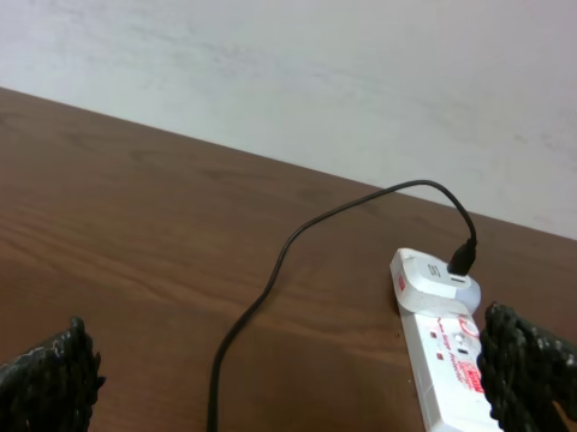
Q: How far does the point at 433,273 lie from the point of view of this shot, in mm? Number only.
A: 344
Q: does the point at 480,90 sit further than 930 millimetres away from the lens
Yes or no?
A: No
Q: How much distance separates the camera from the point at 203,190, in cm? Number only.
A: 49.1
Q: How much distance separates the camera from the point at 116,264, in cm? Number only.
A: 34.2
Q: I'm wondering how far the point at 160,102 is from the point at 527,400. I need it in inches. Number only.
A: 24.1
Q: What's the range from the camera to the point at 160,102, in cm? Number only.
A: 59.8
